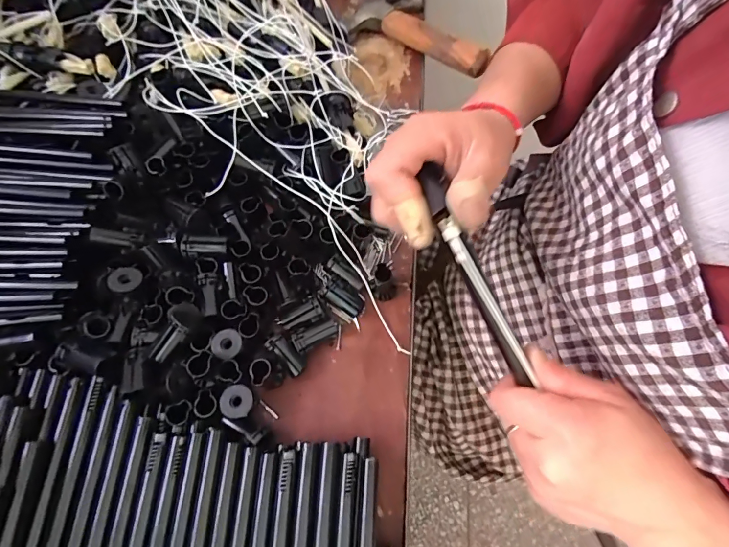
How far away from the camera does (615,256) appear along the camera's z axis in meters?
0.213

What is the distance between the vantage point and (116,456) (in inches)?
10.23

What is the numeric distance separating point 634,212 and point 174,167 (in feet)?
1.151

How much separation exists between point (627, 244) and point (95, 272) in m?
0.359

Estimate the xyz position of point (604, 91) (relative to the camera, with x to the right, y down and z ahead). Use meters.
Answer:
(0.149, -0.112, 0.239)

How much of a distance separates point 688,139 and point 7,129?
1.570ft

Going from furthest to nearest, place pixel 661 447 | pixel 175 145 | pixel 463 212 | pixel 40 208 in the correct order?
1. pixel 175 145
2. pixel 40 208
3. pixel 661 447
4. pixel 463 212

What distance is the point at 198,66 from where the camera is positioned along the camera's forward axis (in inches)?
14.14

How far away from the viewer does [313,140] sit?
0.347m

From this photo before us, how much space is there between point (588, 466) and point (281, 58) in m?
0.401

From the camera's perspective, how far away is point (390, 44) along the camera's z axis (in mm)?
451

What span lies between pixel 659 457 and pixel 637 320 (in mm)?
70

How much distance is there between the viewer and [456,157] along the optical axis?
0.676 ft

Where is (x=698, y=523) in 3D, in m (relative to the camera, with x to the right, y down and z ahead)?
(0.166, 0.124, 0.189)

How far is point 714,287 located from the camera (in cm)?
17.1

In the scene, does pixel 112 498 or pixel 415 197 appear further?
pixel 112 498

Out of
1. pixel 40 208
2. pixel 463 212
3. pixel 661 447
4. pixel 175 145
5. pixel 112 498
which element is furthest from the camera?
pixel 175 145

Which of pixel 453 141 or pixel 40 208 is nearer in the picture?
pixel 453 141

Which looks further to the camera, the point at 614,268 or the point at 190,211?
the point at 190,211

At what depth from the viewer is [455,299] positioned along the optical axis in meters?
0.382

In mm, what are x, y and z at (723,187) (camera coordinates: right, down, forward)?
(166, -40, 177)

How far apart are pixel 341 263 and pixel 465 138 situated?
151 millimetres

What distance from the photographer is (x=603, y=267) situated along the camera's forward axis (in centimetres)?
21.9
